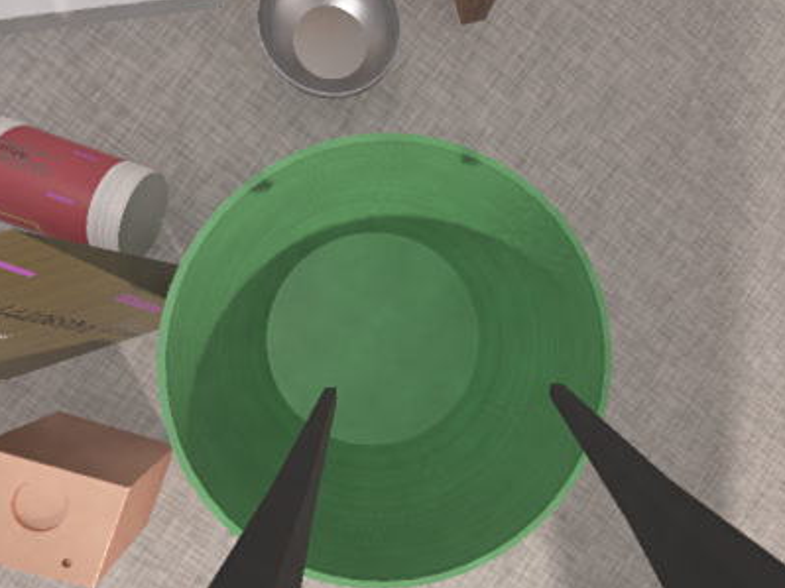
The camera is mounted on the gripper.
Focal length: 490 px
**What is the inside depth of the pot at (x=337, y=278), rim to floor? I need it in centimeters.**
11.1

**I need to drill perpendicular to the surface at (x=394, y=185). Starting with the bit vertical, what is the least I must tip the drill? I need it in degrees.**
80

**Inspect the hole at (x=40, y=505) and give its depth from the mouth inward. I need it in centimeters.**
0.3

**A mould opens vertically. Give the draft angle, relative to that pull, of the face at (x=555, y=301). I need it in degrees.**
7

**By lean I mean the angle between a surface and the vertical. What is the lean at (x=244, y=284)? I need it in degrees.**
14

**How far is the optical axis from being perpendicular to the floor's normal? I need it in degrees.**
83

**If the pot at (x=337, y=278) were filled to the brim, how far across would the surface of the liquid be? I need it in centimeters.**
17.4

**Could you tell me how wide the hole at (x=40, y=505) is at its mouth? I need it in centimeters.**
2.5

